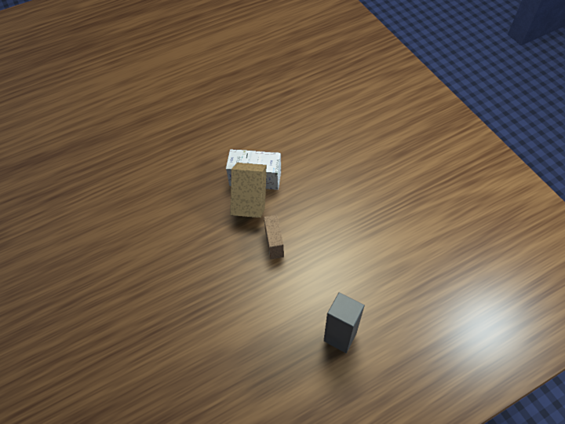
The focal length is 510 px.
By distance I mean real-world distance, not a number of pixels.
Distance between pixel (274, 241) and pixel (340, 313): 17.3 centimetres
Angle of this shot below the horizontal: 58 degrees
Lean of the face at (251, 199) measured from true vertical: 40 degrees
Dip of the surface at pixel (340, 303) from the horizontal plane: 0 degrees
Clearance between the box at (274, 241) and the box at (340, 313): 12.4 centimetres
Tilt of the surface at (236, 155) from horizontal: 0 degrees
